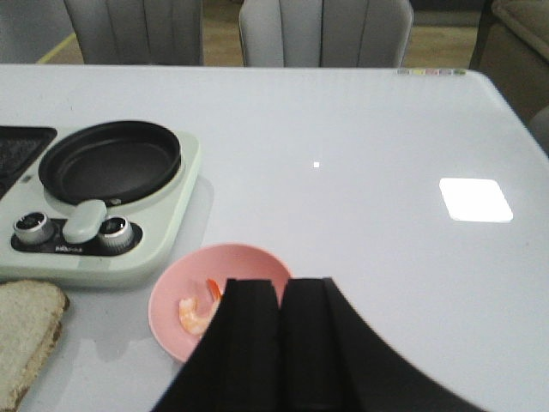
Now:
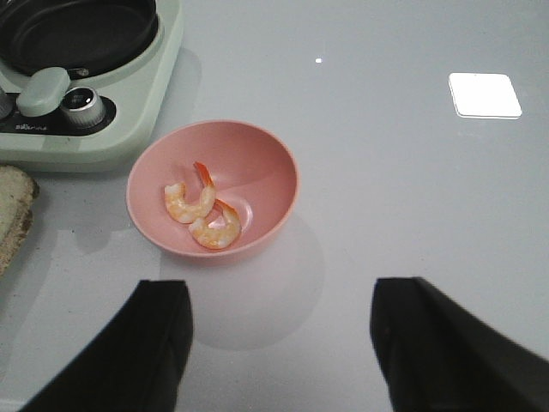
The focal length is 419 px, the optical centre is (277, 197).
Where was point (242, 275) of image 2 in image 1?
hidden
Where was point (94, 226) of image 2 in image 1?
[114, 336]
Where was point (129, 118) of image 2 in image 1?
[153, 240]
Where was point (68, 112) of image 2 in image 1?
[103, 237]
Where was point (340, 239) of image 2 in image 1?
hidden
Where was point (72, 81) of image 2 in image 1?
[107, 210]
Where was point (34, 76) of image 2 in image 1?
[78, 208]
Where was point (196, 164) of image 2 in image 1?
[208, 280]
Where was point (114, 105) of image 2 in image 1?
[141, 229]
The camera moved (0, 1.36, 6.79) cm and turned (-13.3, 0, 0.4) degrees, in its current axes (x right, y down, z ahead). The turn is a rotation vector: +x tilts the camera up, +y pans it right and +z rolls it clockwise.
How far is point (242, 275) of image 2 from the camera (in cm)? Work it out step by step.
Same point in image 1: hidden, so can't triangulate
Estimated depth ≈ 34.8 cm
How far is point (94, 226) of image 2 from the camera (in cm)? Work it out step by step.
Same point in image 1: (114, 336)
Lens distortion: small
Without the rotation = (114, 336) rotated by (13.3, 0, -0.4) degrees = (122, 235)
Disparity in x = 122 - 94 = 28 px
Pixels from centre = 122 - 277 = -155 px
Depth = (focal length · move right - pixels from centre · move ahead) / disparity = (419 · 0 - (-155) · 6.79) / 28 = (0 - (-1052.45)) / 28 = 1052.45 / 28 = 37.6 cm
